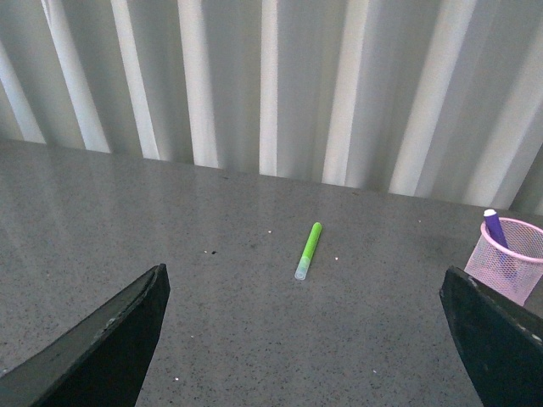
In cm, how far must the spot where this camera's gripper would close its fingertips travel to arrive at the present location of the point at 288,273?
39.4

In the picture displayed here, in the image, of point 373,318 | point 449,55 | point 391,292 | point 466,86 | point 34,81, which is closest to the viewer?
point 373,318

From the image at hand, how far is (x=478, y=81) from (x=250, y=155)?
45.4cm

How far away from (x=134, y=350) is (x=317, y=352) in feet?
1.11

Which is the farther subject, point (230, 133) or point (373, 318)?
point (230, 133)

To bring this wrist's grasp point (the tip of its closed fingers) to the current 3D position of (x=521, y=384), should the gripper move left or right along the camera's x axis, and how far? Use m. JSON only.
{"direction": "right", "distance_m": 0.045}

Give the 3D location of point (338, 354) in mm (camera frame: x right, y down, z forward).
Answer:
(75, 165, 379)

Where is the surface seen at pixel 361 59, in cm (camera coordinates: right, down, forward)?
(15.4, -25.3, 57.3)

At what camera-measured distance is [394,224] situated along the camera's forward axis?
611 mm

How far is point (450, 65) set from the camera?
55.1cm

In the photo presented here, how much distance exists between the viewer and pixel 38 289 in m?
0.45

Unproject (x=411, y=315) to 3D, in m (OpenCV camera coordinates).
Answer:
(0.180, 0.138, 0.434)

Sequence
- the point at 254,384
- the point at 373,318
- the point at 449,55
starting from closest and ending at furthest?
the point at 254,384 → the point at 373,318 → the point at 449,55

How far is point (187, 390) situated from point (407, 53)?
60.8 centimetres

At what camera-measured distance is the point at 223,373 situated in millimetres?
356

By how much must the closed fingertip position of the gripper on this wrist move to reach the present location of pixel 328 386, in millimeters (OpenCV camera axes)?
(51, 162, 246)

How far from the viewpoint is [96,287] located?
453 millimetres

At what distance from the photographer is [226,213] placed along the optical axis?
24.25 inches

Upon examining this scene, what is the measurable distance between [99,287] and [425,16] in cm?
64.5

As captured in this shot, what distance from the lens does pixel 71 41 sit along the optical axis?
2.214 feet

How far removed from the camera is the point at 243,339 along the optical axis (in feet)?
1.29

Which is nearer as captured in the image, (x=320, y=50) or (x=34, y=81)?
(x=320, y=50)

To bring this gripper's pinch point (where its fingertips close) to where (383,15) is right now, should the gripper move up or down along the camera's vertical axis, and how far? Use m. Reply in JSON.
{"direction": "up", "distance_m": 0.332}

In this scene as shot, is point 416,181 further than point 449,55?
Yes

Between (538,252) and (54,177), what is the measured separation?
86.5cm

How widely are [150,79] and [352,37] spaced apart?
15.89 inches

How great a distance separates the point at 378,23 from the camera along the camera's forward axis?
0.55 metres
